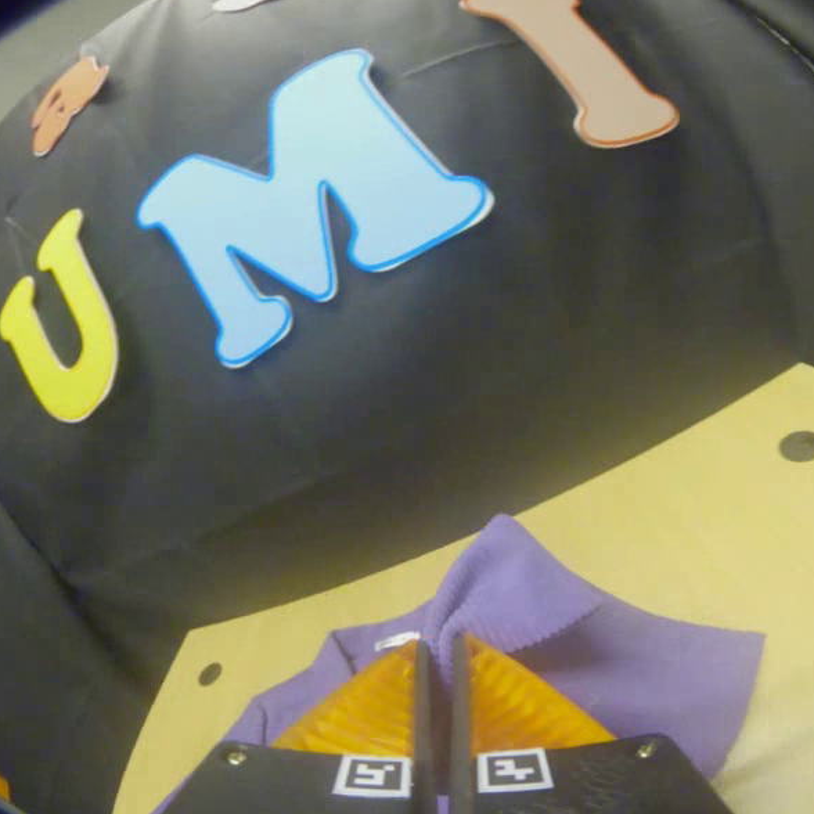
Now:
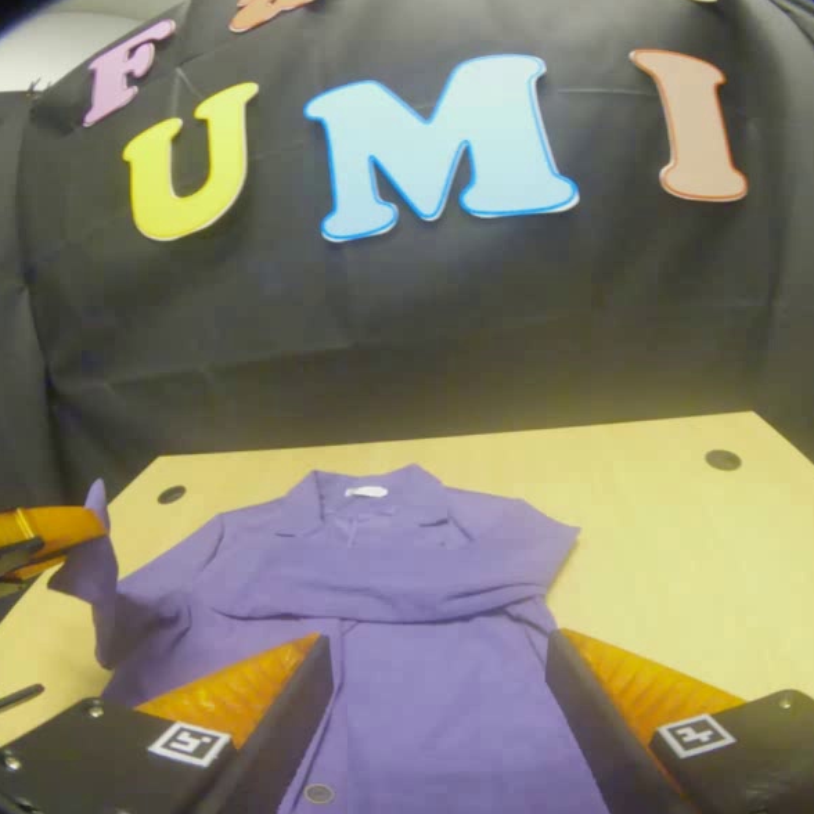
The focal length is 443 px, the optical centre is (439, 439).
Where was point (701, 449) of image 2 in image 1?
[770, 440]
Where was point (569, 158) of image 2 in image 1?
[456, 151]
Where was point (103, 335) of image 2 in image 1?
[79, 528]
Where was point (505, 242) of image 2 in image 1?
[432, 290]
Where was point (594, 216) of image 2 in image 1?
[525, 209]
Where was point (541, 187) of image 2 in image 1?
[441, 200]
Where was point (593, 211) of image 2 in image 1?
[519, 203]
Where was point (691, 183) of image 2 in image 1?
[615, 126]
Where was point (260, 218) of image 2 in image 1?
[154, 364]
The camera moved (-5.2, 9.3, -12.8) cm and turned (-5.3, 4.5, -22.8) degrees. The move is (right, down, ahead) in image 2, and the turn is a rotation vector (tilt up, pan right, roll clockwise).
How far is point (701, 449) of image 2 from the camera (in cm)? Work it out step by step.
In image 1: (770, 440)
Lens distortion: too large to triangulate
Depth ~ 54.4 cm
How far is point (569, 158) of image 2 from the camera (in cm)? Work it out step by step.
In image 1: (456, 151)
Lens distortion: too large to triangulate
Depth ~ 46.3 cm
